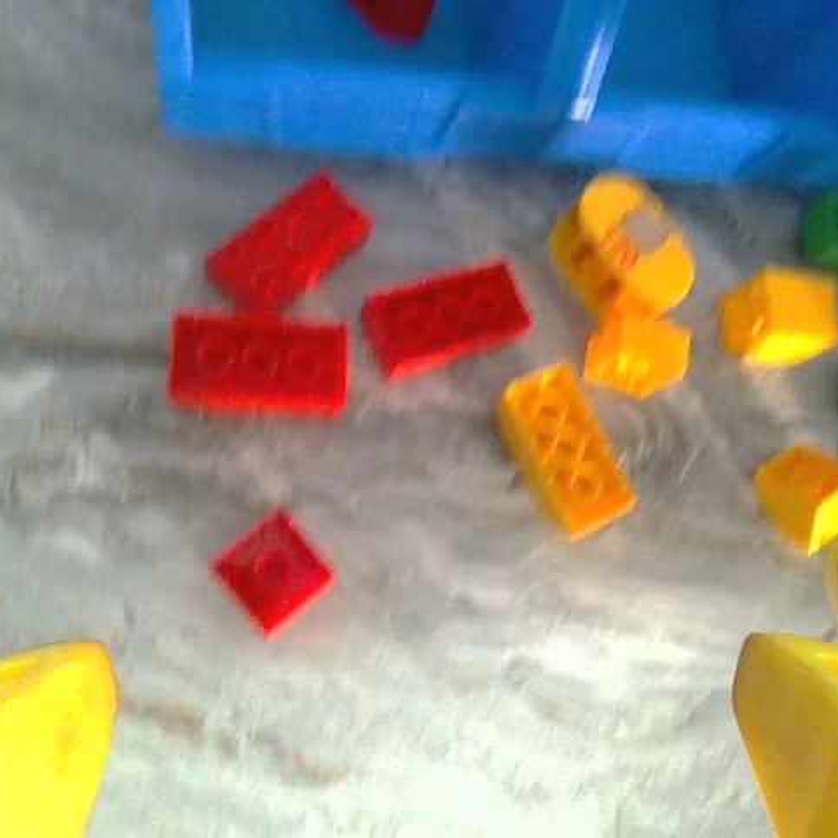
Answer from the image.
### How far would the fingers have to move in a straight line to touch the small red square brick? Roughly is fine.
6 inches

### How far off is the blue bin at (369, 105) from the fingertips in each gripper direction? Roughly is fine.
Left: 1 inch, up: 3 inches and forward: 8 inches

